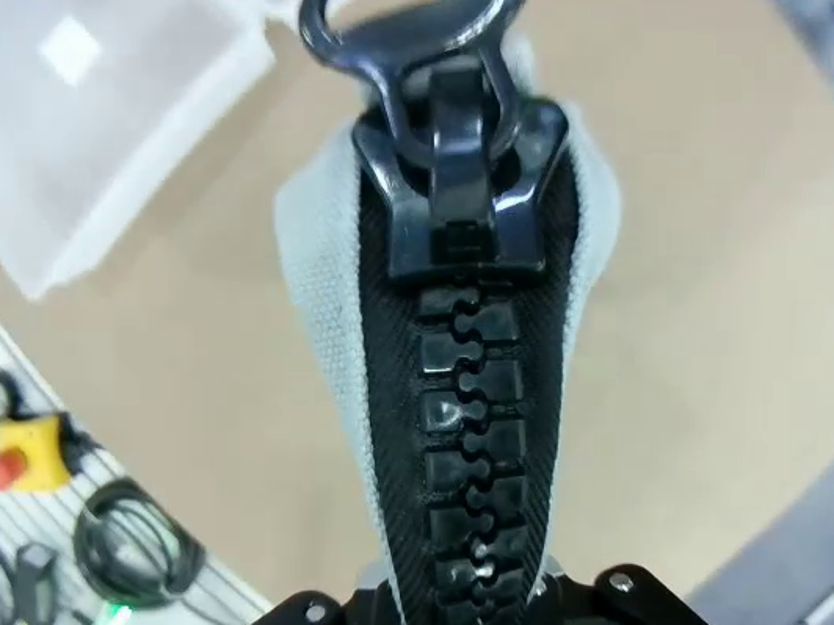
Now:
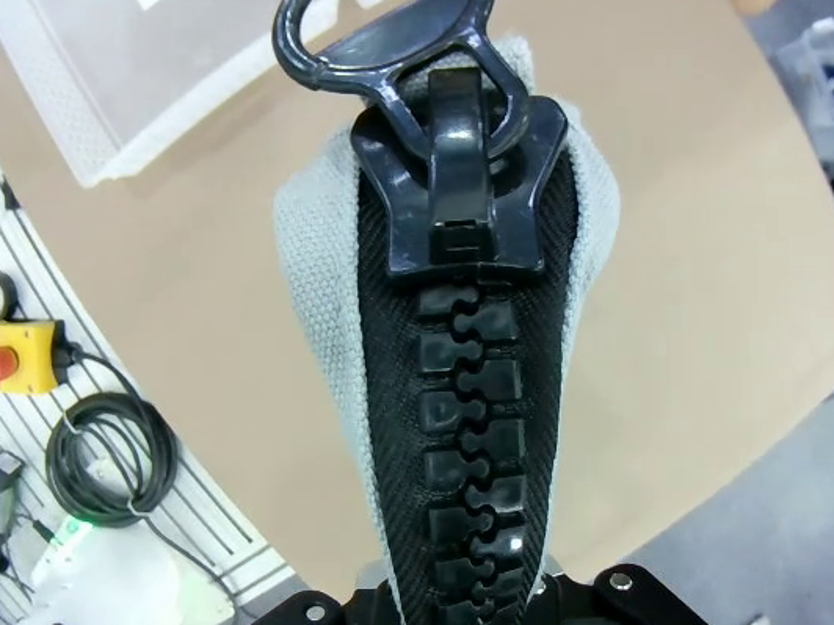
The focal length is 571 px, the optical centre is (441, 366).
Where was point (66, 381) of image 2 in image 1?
[81, 471]
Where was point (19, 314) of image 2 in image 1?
[24, 408]
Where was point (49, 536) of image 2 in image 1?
[88, 623]
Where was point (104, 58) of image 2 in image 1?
[40, 145]
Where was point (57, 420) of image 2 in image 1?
[79, 511]
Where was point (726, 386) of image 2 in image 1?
[781, 400]
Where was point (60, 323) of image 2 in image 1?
[65, 415]
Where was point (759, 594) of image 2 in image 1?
out of view
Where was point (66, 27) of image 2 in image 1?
out of view
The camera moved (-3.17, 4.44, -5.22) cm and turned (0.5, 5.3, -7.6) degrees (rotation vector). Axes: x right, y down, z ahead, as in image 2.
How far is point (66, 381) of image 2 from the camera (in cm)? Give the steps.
In image 1: (81, 471)
Lens distortion: too large to triangulate
Depth by eye ≈ 53.2 cm
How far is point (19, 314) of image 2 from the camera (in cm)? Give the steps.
In image 1: (24, 408)
Lens distortion: too large to triangulate
Depth by eye ≈ 51.4 cm
